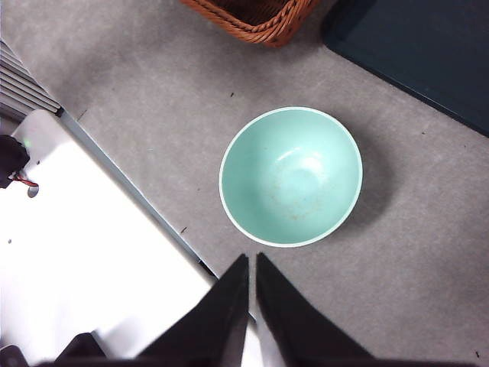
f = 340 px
Going straight from the teal bowl at 291,171 to the brown wicker basket at 270,22 covers 13.8 centimeters.
The width of the teal bowl is 11.7 centimeters.
Seen from the camera, the brown wicker basket lies at a depth of 31.3 centimeters.
